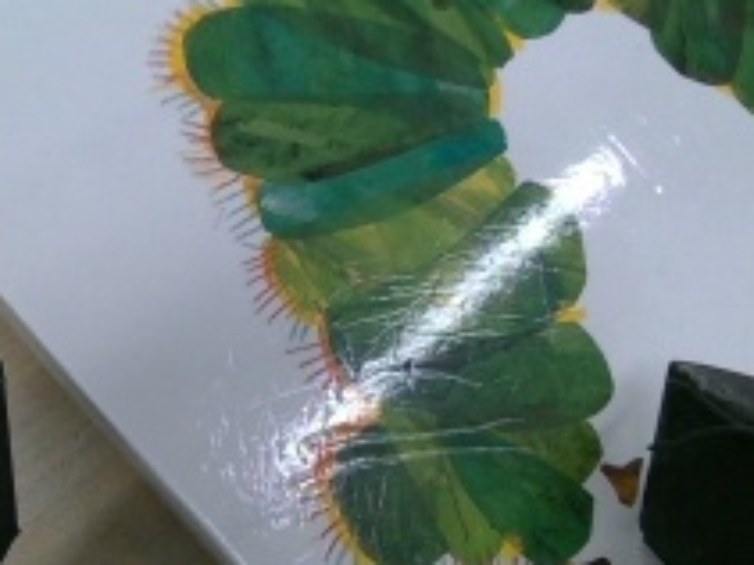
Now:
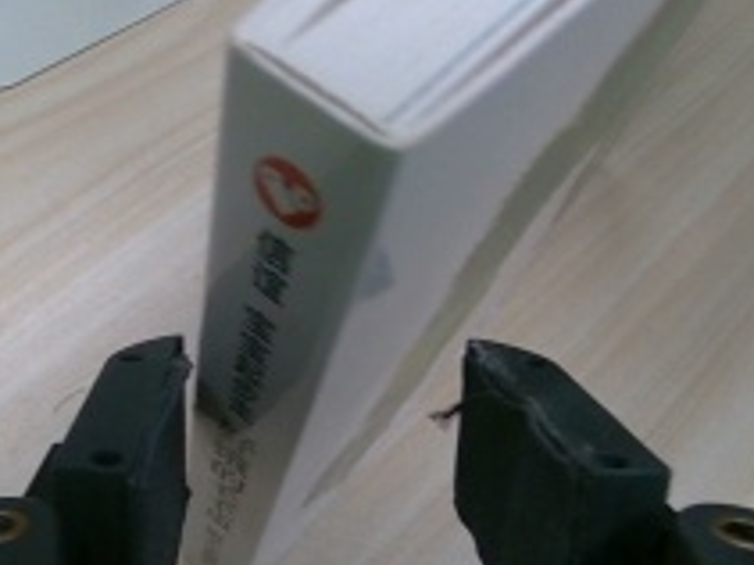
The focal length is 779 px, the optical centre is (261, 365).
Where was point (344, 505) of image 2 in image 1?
hidden
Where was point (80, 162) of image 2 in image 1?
out of view
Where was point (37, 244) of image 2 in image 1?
out of view
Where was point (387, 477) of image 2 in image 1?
hidden
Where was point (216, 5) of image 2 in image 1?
out of view
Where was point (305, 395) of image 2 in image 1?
moved
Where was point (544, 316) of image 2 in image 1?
hidden
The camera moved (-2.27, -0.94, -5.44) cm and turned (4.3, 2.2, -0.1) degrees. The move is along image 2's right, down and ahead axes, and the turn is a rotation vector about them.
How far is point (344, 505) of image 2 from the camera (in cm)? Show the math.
Match in image 1: hidden, so can't triangulate
Depth by eye ≈ 17.7 cm
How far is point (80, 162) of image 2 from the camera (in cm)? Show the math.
Match in image 1: out of view, so can't triangulate
Depth by eye ≈ 21.6 cm
